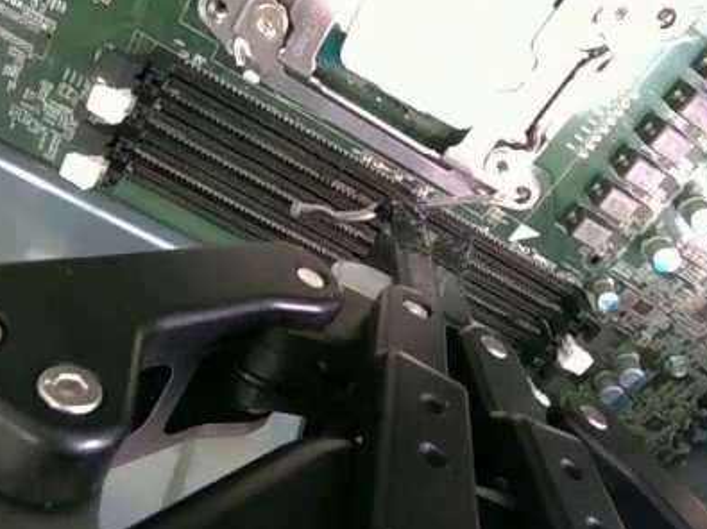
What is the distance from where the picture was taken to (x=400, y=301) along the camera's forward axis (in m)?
0.118

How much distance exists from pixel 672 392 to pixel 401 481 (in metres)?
0.192

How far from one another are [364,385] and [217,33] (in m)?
0.115

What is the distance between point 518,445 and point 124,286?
0.055 m

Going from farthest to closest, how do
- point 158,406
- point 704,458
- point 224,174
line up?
point 704,458, point 224,174, point 158,406

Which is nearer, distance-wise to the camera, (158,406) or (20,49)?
(158,406)

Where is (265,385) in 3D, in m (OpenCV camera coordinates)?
(-0.013, 0.018, 0.108)

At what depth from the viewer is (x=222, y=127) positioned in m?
0.191

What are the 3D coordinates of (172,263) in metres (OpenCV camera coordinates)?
(-0.025, 0.000, 0.099)

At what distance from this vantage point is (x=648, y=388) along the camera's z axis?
0.772ft

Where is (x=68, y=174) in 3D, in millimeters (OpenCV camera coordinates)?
(-72, -23, 182)

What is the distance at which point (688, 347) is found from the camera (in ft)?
0.742

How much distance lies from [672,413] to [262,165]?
0.533ft

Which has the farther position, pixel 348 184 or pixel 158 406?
pixel 348 184

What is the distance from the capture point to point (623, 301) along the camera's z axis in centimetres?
21.5

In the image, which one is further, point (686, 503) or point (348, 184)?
point (348, 184)

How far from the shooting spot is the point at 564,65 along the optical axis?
17.6 centimetres

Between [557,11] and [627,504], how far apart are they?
11.6 cm

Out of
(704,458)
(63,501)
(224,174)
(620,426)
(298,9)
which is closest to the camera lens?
(63,501)

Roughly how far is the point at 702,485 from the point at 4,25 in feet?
0.827

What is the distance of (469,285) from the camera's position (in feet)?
0.700

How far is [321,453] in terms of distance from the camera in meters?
0.084

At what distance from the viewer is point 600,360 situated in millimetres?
229
